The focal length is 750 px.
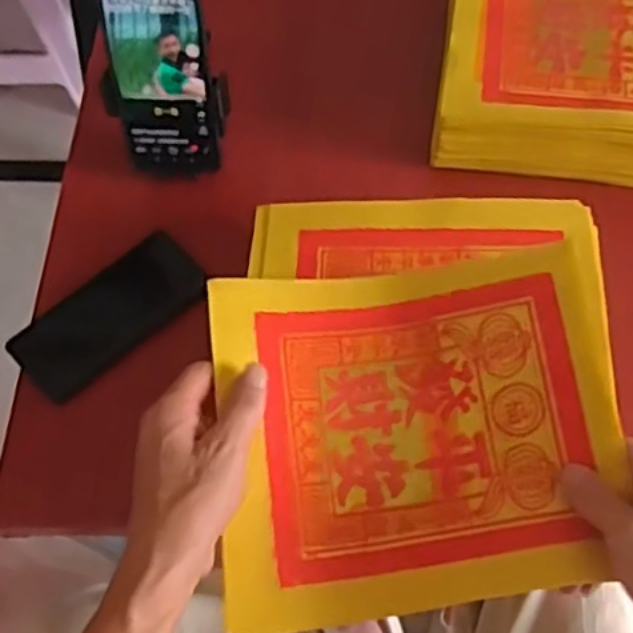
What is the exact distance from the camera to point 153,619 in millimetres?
400

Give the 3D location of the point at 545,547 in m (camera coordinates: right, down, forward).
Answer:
(0.141, 0.142, 0.443)

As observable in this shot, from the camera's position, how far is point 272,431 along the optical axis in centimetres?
49.1

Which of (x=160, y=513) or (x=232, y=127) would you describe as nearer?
(x=160, y=513)

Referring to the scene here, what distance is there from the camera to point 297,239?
23.77 inches

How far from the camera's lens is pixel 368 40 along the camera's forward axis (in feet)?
2.672

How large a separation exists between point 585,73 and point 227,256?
0.357 m

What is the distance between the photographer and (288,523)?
46.9 centimetres

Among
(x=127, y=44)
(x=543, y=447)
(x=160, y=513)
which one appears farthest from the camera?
(x=127, y=44)

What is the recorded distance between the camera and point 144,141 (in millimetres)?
684

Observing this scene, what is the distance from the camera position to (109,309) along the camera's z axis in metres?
0.643

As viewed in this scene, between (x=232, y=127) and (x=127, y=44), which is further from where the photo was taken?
(x=232, y=127)

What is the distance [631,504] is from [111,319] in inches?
16.86

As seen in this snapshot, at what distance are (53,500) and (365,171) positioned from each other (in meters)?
0.397

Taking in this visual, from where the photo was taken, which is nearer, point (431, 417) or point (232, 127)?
point (431, 417)

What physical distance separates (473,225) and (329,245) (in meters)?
0.114

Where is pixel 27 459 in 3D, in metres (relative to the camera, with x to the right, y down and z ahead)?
(-0.222, 0.112, 0.601)

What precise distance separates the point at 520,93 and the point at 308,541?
1.404ft

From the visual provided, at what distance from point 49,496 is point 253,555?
8.58 inches

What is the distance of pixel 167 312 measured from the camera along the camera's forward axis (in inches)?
25.71

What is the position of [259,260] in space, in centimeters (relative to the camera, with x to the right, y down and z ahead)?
(-4.2, -4.2, 59.4)

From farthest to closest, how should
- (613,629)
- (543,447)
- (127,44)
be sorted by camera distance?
(127,44) > (613,629) > (543,447)

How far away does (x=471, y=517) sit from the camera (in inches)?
18.18
